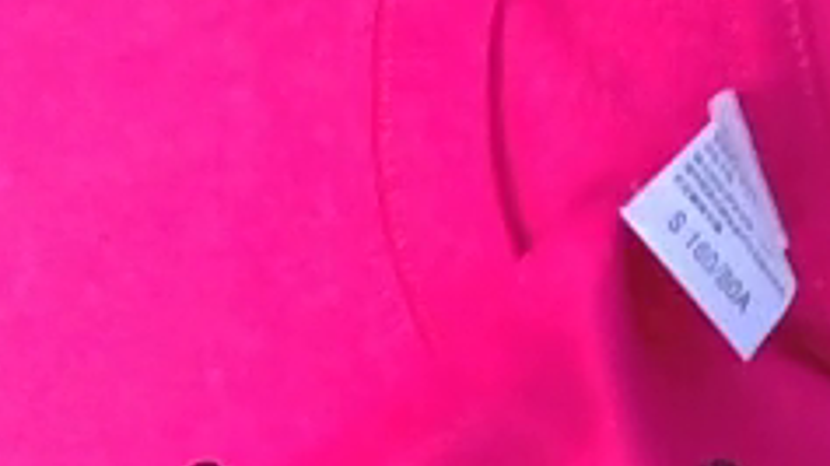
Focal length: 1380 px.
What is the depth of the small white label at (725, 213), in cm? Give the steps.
Actual size ≈ 2.4 cm
Edge pixels: (676, 156), (793, 291)
Apparent size = √((793 − 676)² + (291 − 156)²) = 179 px
Depth = focal length × actual size / apparent size = 1380 × 2.4 / 179 = 18.5 cm
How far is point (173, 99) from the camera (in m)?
0.234
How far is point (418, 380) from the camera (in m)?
0.228
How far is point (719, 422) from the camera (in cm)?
20.8
